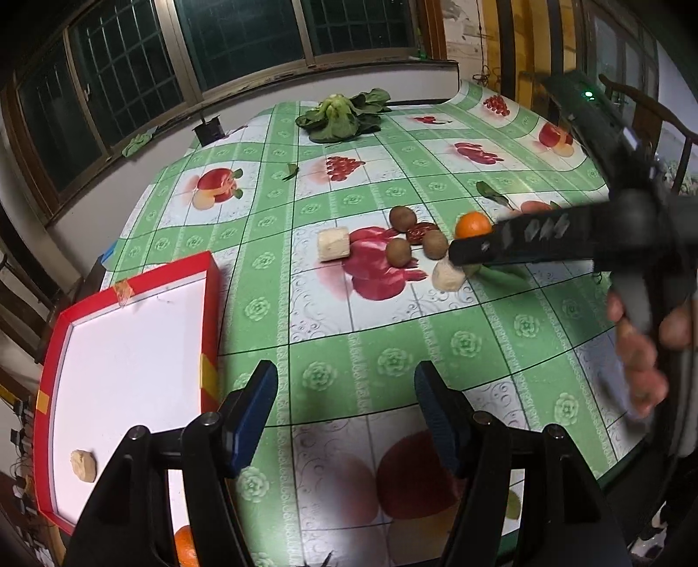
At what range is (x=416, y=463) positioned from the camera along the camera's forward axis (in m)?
0.122

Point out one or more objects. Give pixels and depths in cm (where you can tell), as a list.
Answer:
- red tray (210, 279): 20.5 cm
- green fruit-print tablecloth (393, 362): 16.3 cm
- orange (186, 545)
- small dark box (210, 128): 42.4 cm

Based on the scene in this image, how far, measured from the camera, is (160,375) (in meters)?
0.172

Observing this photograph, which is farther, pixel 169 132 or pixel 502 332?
pixel 169 132

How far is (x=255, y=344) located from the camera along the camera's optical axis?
0.188m

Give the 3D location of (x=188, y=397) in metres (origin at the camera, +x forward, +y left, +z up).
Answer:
(0.161, 0.114, -0.073)

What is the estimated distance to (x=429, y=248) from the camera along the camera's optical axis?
0.204 metres

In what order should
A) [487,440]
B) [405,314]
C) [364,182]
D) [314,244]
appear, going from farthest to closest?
[364,182] > [314,244] > [405,314] > [487,440]

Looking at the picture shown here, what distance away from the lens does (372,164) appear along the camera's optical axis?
13.28 inches

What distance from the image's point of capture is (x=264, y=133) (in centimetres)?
41.4

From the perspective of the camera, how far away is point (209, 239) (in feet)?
0.958

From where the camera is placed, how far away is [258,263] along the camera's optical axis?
0.807 feet

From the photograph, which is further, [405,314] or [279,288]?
[279,288]

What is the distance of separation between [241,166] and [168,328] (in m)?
0.278

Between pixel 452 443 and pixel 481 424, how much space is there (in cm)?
1.2

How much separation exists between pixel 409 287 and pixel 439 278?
2.4 cm

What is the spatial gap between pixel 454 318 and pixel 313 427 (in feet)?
0.382

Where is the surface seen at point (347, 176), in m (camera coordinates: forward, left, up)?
(0.321, -0.002, 0.151)
